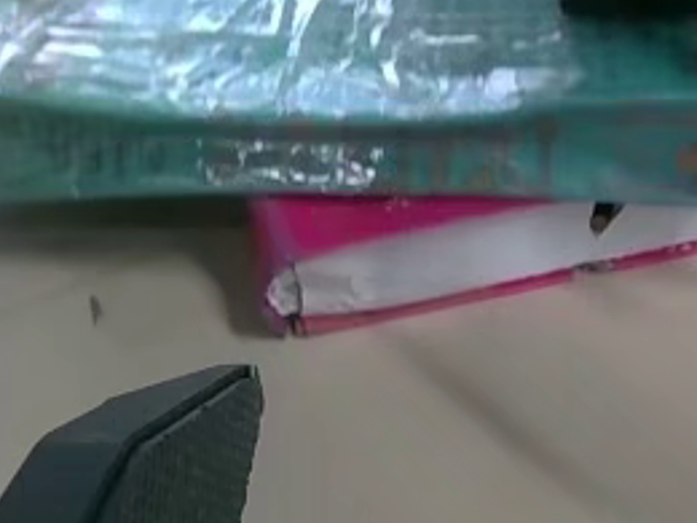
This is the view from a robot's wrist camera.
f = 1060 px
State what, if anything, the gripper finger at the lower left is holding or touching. The finger at the lower left doesn't appear to be holding or touching anything.
Kindly provide the distance between pixel (x=44, y=79) and the thinner magenta-pink book @ (x=526, y=237). Use inches. 4.6
How much distance separates the camera from the thinner magenta-pink book @ (x=526, y=237) (inches)? 10.3
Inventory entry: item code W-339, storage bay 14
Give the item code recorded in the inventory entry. The item code is W-339.
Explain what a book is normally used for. A book is normally used for reading.
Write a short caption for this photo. Worn pink book beneath a shiny teal item
